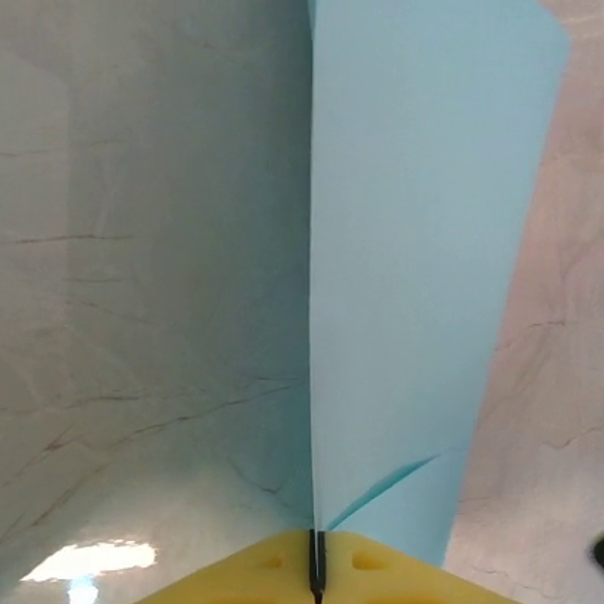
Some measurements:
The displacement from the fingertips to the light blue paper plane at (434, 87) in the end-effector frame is 1.1 inches to the right, 2.7 inches up and 3.1 inches forward.
